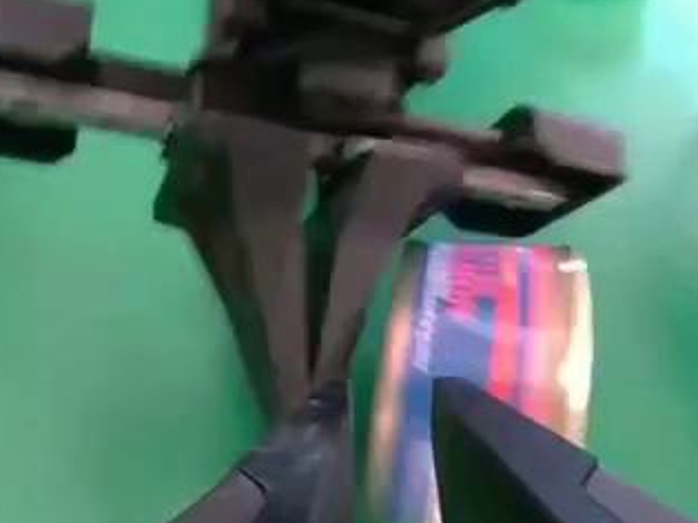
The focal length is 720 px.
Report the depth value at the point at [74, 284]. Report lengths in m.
Approximately 0.270m
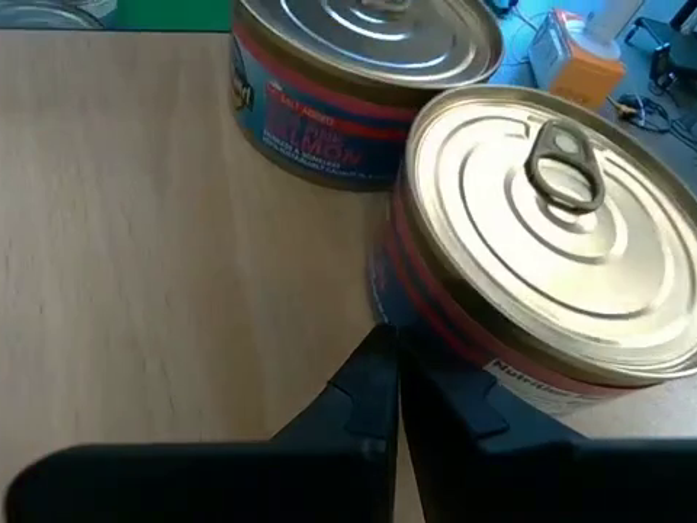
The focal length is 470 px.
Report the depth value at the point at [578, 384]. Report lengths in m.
Approximately 0.094m
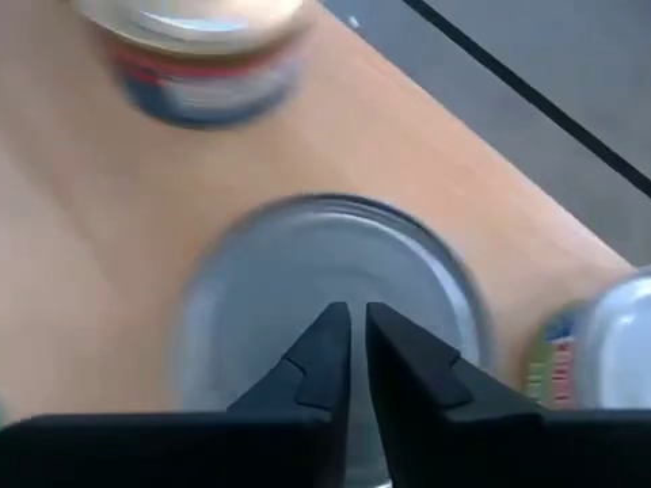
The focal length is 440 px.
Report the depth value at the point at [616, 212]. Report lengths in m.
Approximately 1.304m
